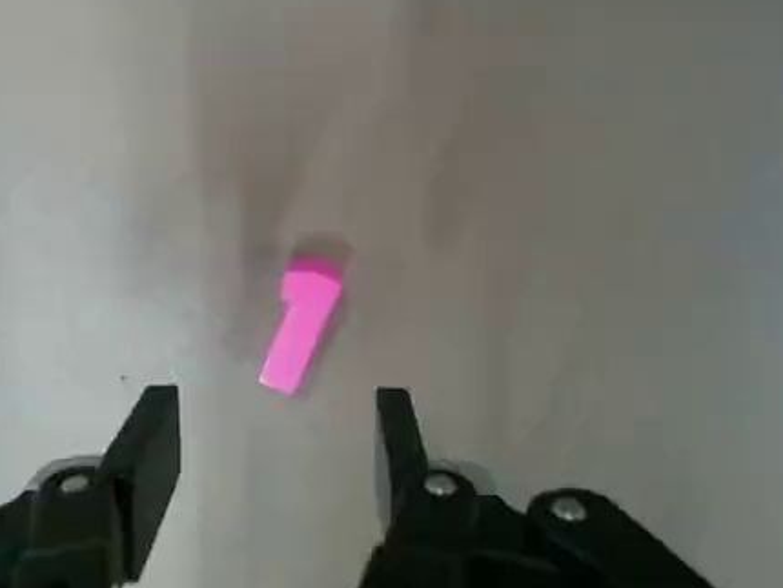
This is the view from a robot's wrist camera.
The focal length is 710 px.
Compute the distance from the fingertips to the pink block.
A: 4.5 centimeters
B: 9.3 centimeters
A

